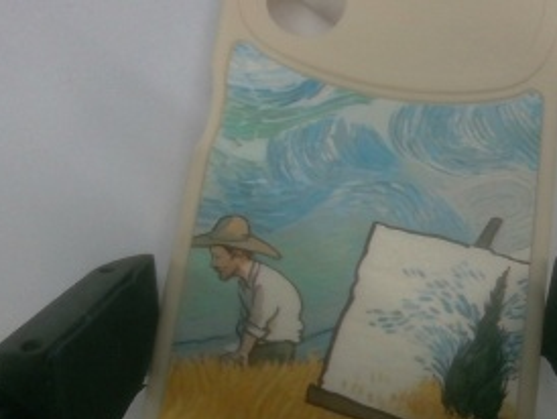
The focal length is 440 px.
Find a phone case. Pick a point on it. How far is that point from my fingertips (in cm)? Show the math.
Where the fingertips would meet: pixel (343, 269), depth ~ 11.2 cm
Phone case: pixel (348, 340), depth ~ 9.1 cm
Ahead = object depth - fingertip depth = 9.1 - 11.2 = -2.1 cm
Right of the fingertips ~ -0.1 cm
Down from the fingertips ~ 1.3 cm
Distance = sqrt(ahead**2 + right**2 + down**2) = sqrt((-2.1)**2 + (-0.1)**2 + 1.3**2) = 2.5 cm
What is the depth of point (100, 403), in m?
0.07
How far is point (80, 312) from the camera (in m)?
0.06
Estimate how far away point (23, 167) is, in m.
0.11
